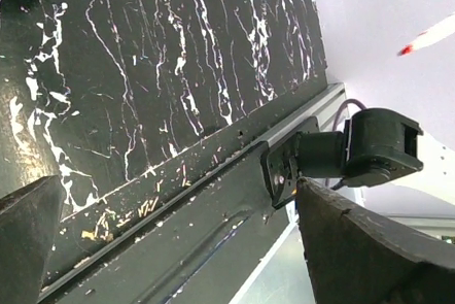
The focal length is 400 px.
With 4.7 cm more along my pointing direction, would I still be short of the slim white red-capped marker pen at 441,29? Yes
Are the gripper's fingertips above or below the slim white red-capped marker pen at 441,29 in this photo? Below
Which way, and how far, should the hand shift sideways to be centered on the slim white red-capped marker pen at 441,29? 14.4 cm to the right
